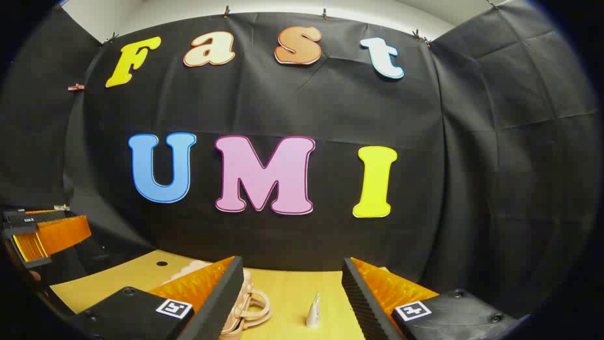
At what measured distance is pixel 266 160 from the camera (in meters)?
0.724

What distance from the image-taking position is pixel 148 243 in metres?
0.709

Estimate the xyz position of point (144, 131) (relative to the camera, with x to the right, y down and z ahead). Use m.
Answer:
(-0.665, -0.181, 0.680)

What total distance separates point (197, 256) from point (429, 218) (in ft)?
3.466

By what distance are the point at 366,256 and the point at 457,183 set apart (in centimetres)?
54.3

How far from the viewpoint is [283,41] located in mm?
750

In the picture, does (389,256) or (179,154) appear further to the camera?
(389,256)

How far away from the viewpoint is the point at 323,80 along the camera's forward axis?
2.481 ft

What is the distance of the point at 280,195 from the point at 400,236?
0.549 m

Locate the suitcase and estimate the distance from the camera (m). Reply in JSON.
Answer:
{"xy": [246, 311], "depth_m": 0.457}

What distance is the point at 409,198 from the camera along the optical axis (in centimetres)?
77.9

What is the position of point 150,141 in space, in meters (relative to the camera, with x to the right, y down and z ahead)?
(-0.616, -0.129, 0.675)

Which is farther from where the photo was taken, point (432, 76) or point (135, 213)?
point (432, 76)

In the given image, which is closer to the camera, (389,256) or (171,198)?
(171,198)

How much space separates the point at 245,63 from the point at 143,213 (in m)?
0.850

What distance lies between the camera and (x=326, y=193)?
2.455 ft

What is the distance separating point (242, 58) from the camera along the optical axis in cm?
72.0

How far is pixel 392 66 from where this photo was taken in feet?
2.638
